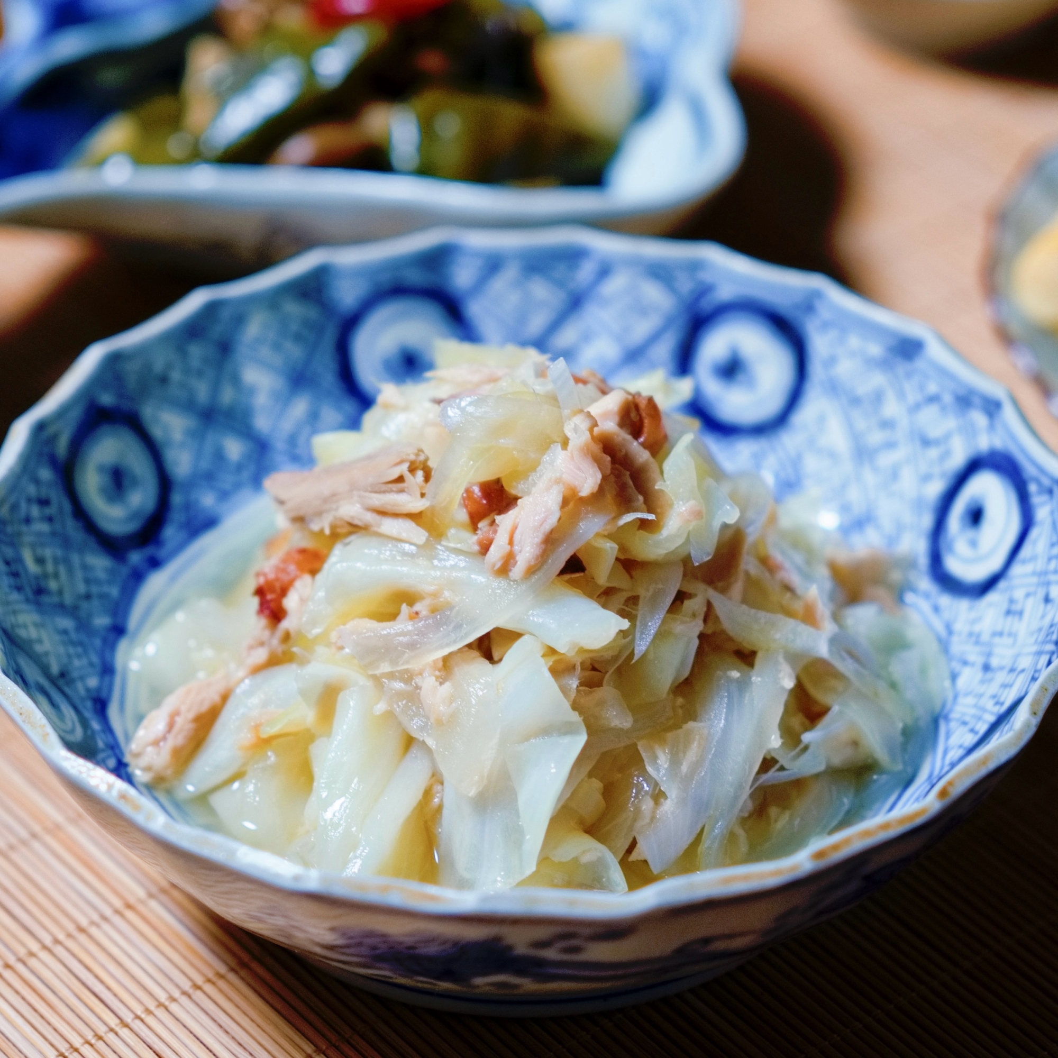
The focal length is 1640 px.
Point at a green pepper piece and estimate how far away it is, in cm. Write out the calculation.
Position in the image: (491, 140)
Edge pixels: (389, 126), (609, 157)
Apparent size = √((609 - 389)² + (157 - 126)²) = 222 px
True size ≈ 4.9 cm
Depth = focal length × true size / apparent size = 1640 × 4.9 / 222 = 36.2 cm
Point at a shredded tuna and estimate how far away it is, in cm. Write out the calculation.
Position in the image: (548, 502)
Edge pixels: (497, 572), (594, 420)
Apparent size = √((594 - 497)² + (572 - 420)²) = 180 px
True size ≈ 2.3 cm
Depth = focal length × true size / apparent size = 1640 × 2.3 / 180 = 21.0 cm
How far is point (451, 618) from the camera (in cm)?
20.8
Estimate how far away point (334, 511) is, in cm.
22.5
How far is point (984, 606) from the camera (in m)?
0.24
